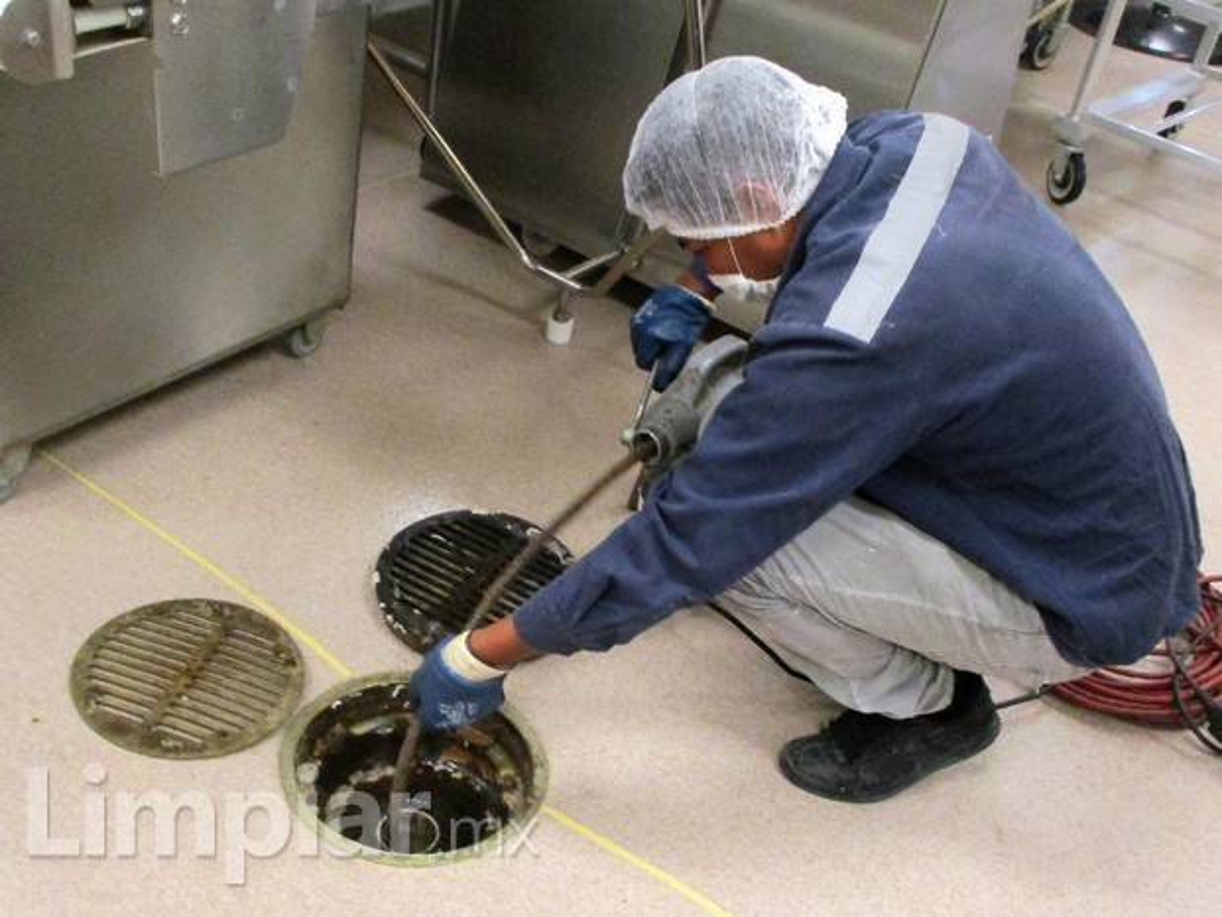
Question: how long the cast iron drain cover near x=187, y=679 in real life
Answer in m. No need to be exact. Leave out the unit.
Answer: 0.3

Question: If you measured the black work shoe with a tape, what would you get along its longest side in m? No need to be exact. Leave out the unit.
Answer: 0.3

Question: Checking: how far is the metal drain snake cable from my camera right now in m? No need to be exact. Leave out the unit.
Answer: 2.5

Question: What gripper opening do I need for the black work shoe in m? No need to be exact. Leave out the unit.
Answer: 0.1

